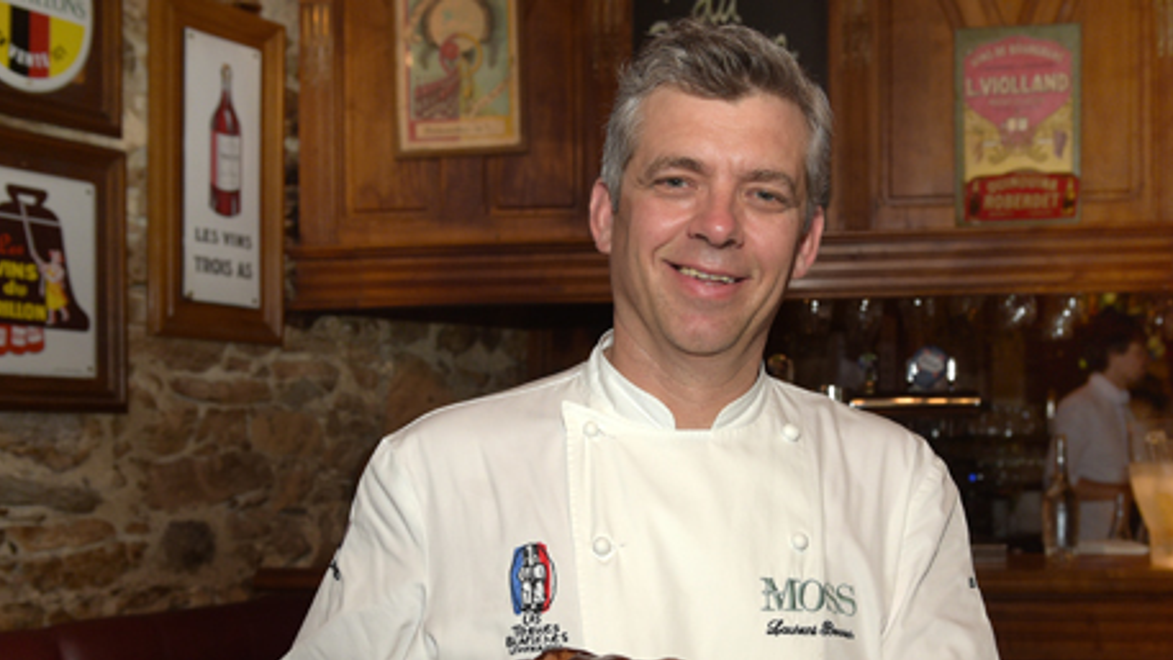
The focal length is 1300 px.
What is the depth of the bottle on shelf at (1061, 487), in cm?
364.5
